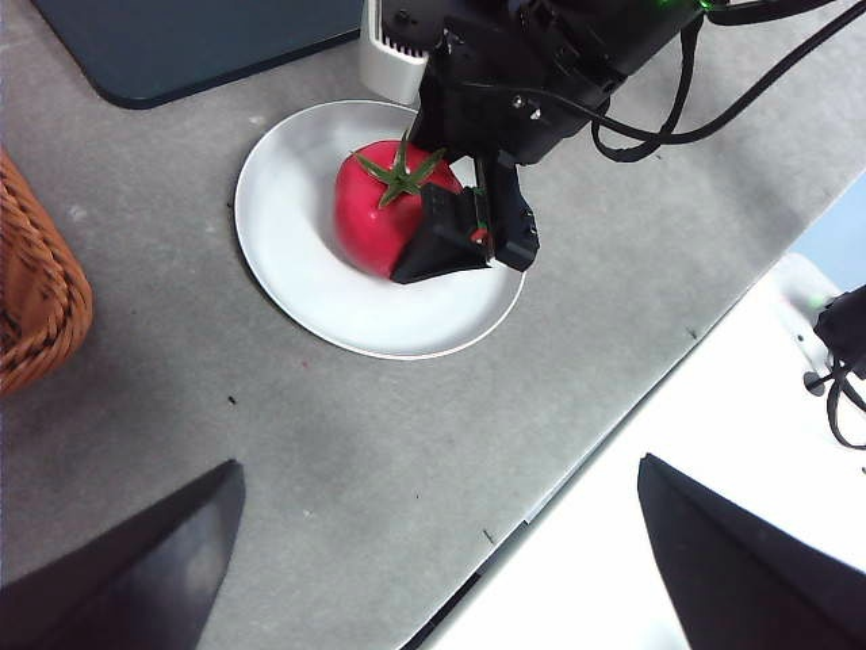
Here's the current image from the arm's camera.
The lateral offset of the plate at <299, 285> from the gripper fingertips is eighty-five millimetres to the left.
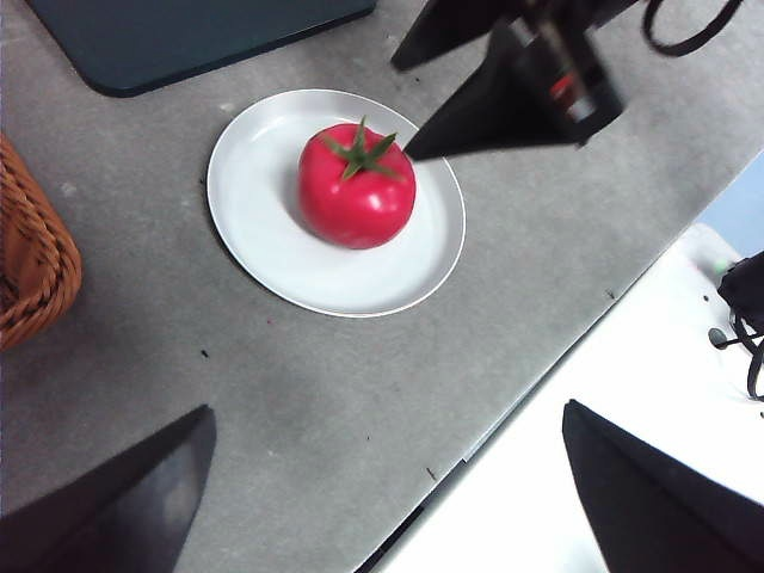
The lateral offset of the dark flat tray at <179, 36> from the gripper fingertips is one hundred fifty-eight millimetres to the left.
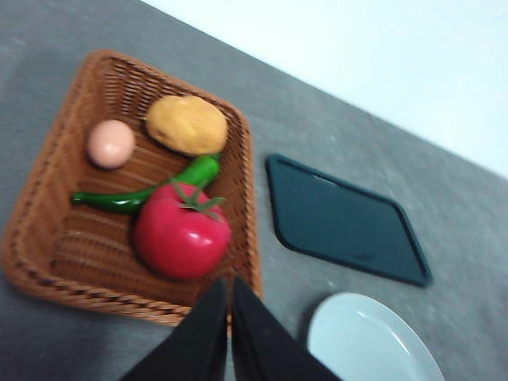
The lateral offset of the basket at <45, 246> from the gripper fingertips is one hundred thirty-nine millimetres to the left.
